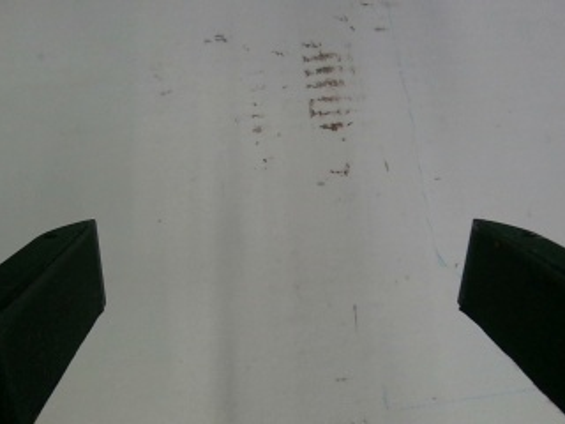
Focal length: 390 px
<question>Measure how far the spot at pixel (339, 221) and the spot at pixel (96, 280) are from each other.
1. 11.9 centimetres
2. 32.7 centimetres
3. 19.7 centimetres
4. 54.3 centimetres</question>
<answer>3</answer>
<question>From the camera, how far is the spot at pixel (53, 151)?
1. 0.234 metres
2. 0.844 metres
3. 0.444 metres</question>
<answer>1</answer>
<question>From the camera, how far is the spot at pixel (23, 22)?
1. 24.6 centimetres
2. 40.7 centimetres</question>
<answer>1</answer>
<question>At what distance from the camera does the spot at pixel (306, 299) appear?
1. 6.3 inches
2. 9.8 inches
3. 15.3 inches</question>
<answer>2</answer>
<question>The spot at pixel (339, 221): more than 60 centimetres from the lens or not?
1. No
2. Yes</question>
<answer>1</answer>
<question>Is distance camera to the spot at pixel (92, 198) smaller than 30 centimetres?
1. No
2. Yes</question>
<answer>2</answer>
